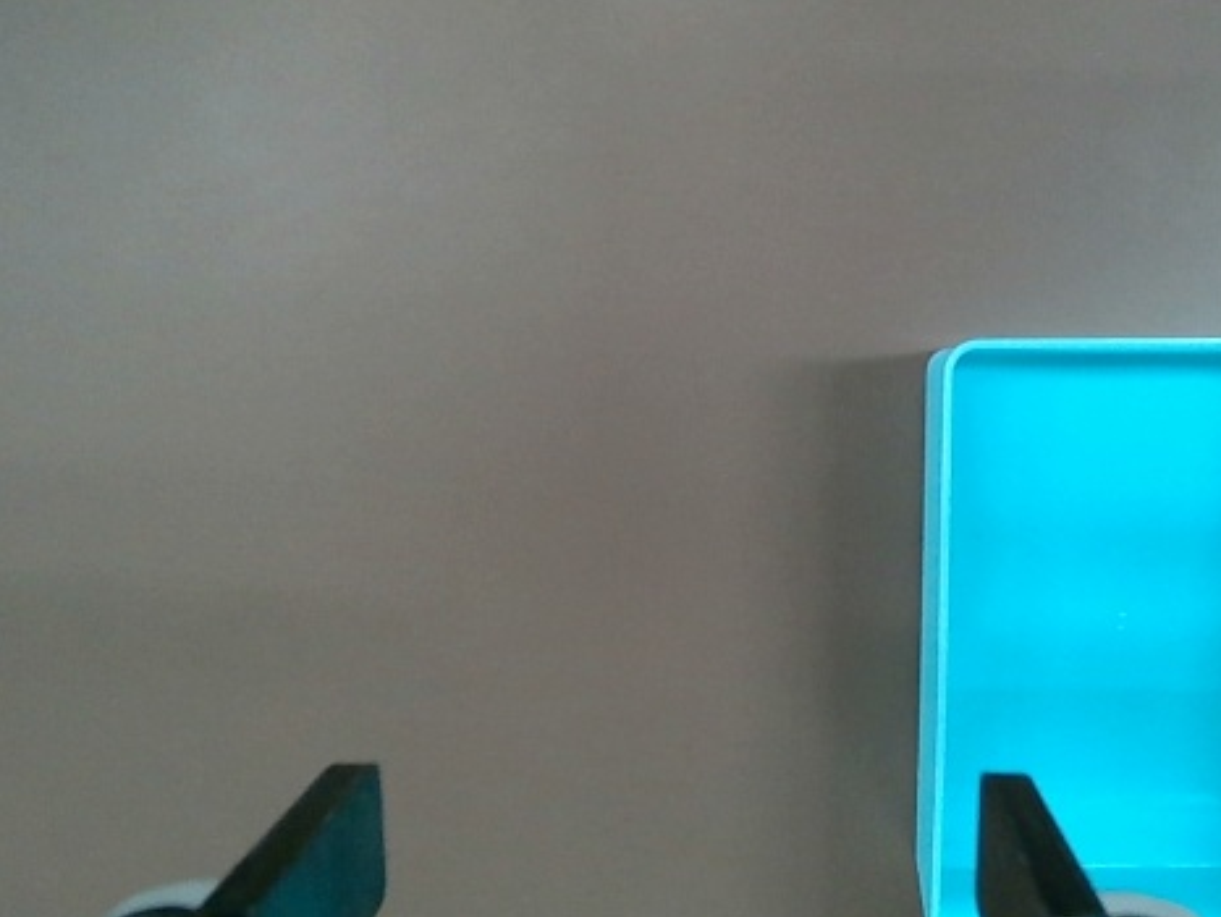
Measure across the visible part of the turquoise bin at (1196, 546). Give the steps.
True span ~ 31.2 cm
Edges: (1191, 908), (1205, 342)
Span in the image = sqrt((1205 - 1191)**2 + (908 - 342)**2) = 566 px
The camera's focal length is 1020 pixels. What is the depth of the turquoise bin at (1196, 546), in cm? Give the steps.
Distance = focal length * true span / span in the image = 1020 * 31.2 / 566 = 56.2 cm
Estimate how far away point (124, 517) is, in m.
0.55
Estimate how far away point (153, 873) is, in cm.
58.0
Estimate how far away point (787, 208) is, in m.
0.54
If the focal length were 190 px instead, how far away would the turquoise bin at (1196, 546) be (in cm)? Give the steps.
Distance = focal length * true span / span in the image = 190 * 31.2 / 566 = 10.5 cm
